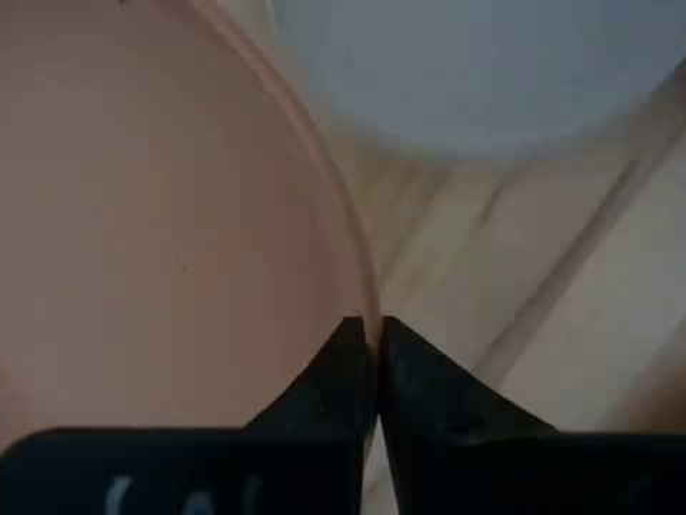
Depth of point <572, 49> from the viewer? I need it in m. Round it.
0.20 meters.
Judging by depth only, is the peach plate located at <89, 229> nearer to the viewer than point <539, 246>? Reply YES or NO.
YES.
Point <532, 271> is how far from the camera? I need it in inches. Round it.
8 inches.
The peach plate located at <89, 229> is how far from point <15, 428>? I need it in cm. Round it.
8 centimeters.
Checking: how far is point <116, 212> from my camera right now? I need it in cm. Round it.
13 centimeters.
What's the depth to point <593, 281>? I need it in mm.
200 millimeters.
